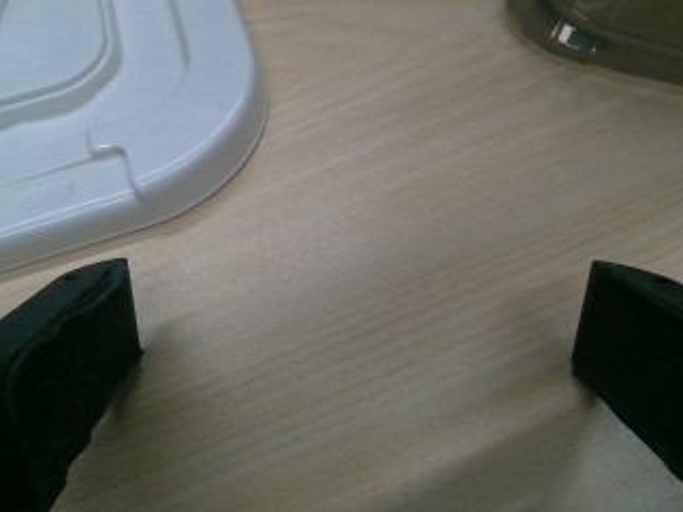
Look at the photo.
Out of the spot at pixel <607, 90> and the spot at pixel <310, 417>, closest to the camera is the spot at pixel <310, 417>.
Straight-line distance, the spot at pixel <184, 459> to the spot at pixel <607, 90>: 0.148 metres.
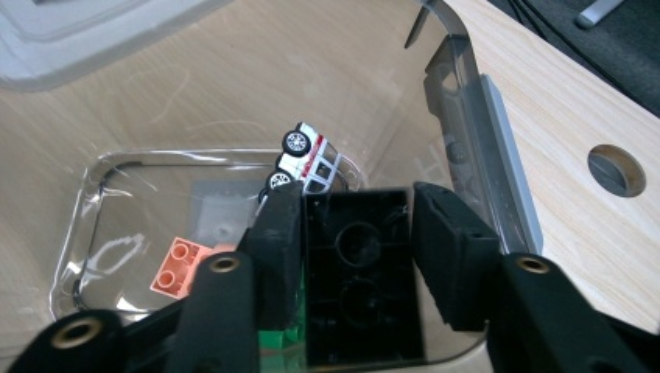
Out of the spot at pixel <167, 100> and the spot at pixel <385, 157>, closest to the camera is the spot at pixel <385, 157>.
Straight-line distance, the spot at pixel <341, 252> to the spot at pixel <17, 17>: 0.338 metres.
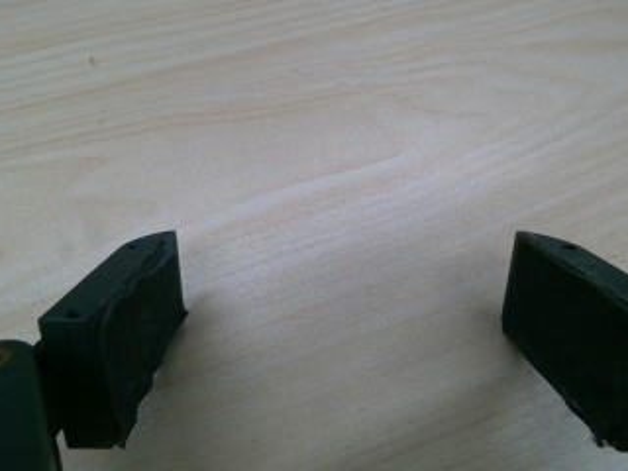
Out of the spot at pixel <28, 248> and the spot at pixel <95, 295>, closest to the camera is the spot at pixel <95, 295>.
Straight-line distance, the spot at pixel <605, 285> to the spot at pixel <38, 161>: 0.143 metres.
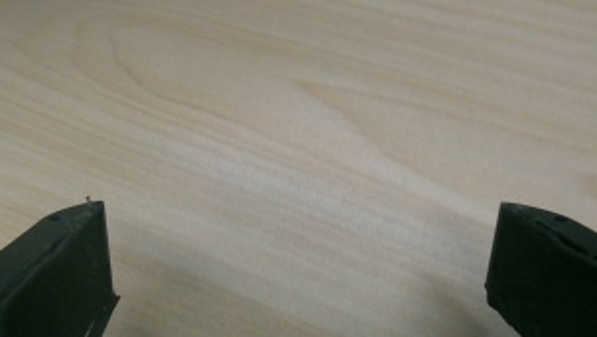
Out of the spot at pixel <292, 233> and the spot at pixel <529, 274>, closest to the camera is the spot at pixel <529, 274>.
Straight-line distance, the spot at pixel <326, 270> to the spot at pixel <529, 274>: 0.046 metres.
